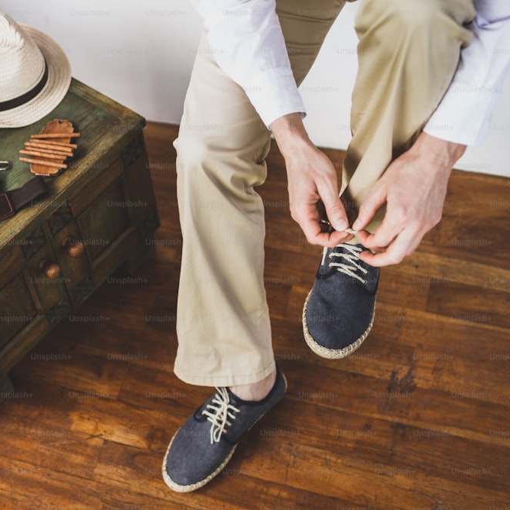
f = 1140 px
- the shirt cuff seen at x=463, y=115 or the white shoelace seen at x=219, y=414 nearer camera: shirt cuff
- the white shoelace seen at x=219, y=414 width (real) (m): 0.06
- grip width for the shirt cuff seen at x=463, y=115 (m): 0.11
